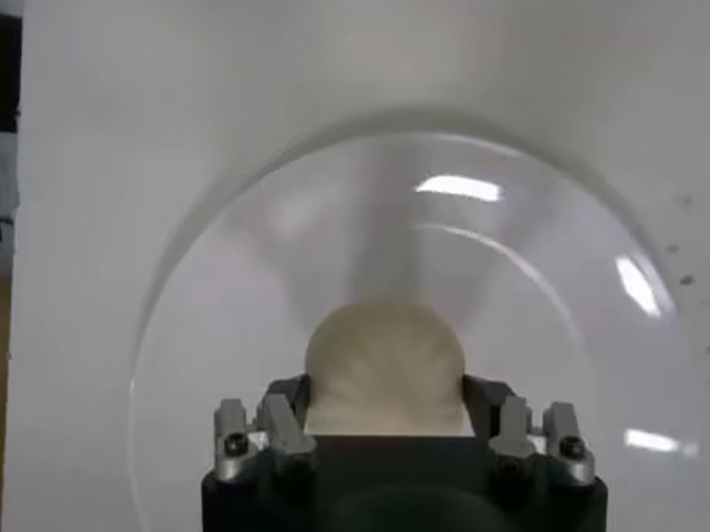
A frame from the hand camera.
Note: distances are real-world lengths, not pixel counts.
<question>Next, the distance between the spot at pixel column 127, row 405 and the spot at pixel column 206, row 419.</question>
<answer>It's about 4.3 cm.</answer>
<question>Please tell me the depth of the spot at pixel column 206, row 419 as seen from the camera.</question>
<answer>Around 29.1 cm.</answer>
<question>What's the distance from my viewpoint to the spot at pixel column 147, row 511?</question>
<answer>The camera is 29.0 cm from the spot at pixel column 147, row 511.</answer>
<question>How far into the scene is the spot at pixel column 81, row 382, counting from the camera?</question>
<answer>It's 29.6 cm away.</answer>
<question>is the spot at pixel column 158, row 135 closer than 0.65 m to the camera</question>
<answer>yes</answer>
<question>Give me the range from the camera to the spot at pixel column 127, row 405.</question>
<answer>The camera is 28.2 cm from the spot at pixel column 127, row 405.</answer>
